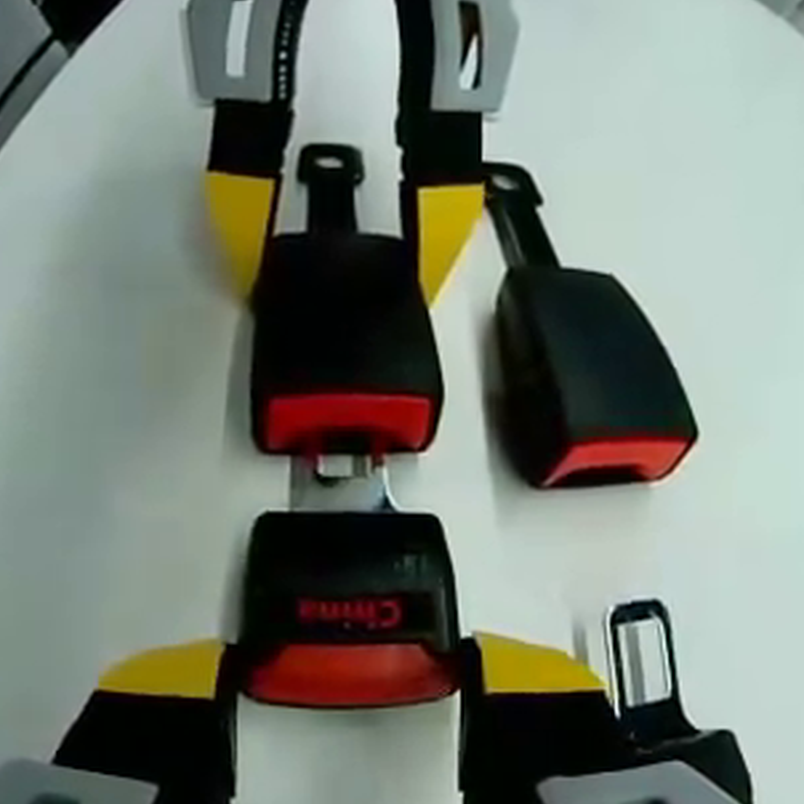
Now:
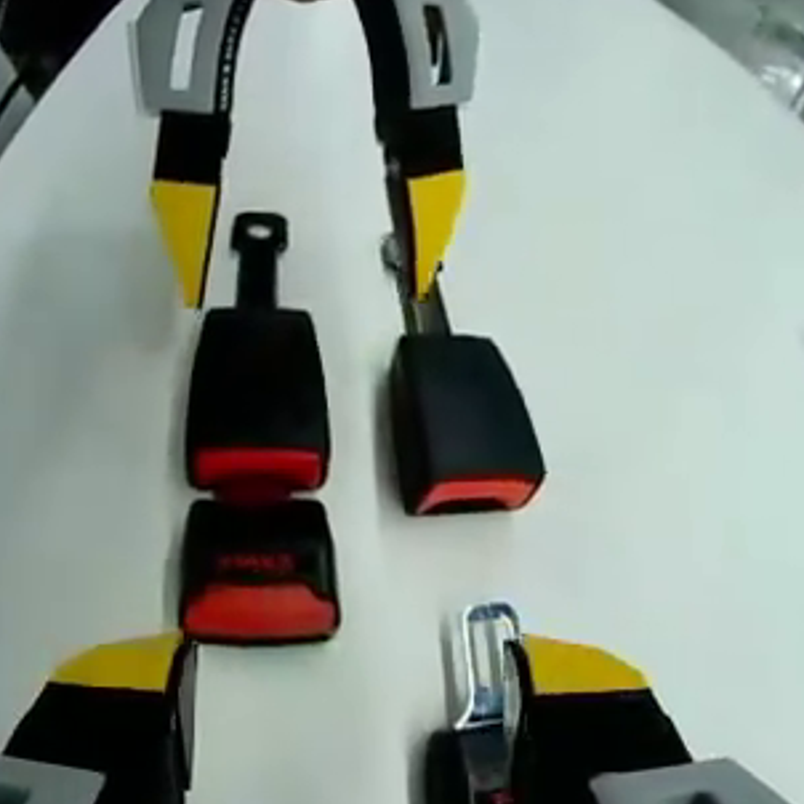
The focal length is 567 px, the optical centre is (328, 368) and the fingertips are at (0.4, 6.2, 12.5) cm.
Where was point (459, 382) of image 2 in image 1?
[585, 322]
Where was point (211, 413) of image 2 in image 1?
[285, 352]
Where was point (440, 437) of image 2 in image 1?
[571, 388]
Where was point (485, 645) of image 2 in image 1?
[632, 653]
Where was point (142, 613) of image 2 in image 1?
[195, 611]
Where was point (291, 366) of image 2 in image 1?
[386, 289]
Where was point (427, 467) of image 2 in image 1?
[559, 424]
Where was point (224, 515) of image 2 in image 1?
[301, 525]
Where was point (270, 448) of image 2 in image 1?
[362, 392]
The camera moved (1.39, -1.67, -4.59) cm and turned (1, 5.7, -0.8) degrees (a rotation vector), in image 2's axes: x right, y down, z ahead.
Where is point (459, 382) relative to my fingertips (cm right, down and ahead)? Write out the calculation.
Same point in image 1: (585, 322)
Lens distortion: too large to triangulate
Depth ≈ 21.7 cm
Right of the camera = (x - centre x) × depth / focal length = (459 - 328) × 21.7 / 567 = 5.0 cm
Down from the camera = (y - centre y) × depth / focal length = (382 - 368) × 21.7 / 567 = 0.5 cm
Offset = (right, down, depth) - fingertips = (5.0, 0.5, 21.7) - (0.4, 6.2, 12.5) = (4.6, -5.7, 9.2) cm
Between the fingers? no
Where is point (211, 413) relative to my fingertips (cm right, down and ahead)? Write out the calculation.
Same point in image 1: (285, 352)
Lens distortion: small
Without the rotation = (285, 352) rotated by (-1, -5.7, 0.8) degrees = (228, 361)
Disparity in y = 361 - 413 = -52 px
Pixels from centre = 361 - 368 = -7 px
Depth = (focal length × move down - pixels from centre × move ahead) / disparity = (567 × (-1.67) - (-7) × (-4.59)) / (-52) = (-946.89 - 32.13) / (-52) = -979.02 / (-52) = 18.8 cm
Right of the camera = (x - centre x) × depth / focal length = (211 - 328) × 18.8 / 567 = -3.9 cm
Down from the camera = (y - centre y) × depth / focal length = (413 - 368) × 18.8 / 567 = 1.5 cm
Offset = (right, down, depth) - fingertips = (-3.9, 1.5, 18.8) - (0.4, 6.2, 12.5) = (-4.3, -4.7, 6.3) cm
Between the fingers? no
